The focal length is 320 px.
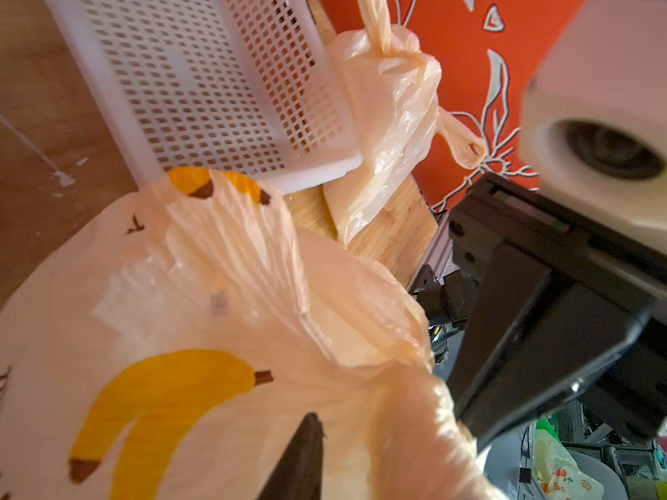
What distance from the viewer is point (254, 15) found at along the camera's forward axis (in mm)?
429

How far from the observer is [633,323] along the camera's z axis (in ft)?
0.315

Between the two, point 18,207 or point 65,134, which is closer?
point 18,207

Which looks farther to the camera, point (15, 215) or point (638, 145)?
point (15, 215)

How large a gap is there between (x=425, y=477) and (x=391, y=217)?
1.819 ft

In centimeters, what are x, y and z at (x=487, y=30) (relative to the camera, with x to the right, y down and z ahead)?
(29.4, -39.1, 58.1)

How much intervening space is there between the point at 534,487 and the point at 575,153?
2.969ft

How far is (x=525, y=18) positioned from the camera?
541 millimetres

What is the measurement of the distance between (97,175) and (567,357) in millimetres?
359

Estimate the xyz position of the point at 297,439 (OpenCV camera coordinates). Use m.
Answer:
(-0.008, 0.045, 0.083)

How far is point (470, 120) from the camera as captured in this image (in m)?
0.670

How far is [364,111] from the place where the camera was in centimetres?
39.2

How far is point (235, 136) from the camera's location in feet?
1.327

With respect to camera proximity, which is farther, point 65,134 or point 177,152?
point 177,152

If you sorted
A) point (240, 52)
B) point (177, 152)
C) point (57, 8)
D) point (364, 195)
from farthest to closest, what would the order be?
point (240, 52) → point (364, 195) → point (177, 152) → point (57, 8)

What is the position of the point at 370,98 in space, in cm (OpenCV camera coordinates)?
(4.7, -17.2, 38.7)

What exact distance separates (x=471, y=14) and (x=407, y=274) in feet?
1.570

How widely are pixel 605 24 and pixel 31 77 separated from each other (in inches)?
15.29

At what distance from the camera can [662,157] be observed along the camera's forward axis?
0.053m

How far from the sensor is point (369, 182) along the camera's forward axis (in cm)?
40.5

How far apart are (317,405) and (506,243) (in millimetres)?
97

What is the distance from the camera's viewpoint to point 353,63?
15.64 inches

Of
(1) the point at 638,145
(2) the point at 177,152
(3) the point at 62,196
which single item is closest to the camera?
(1) the point at 638,145
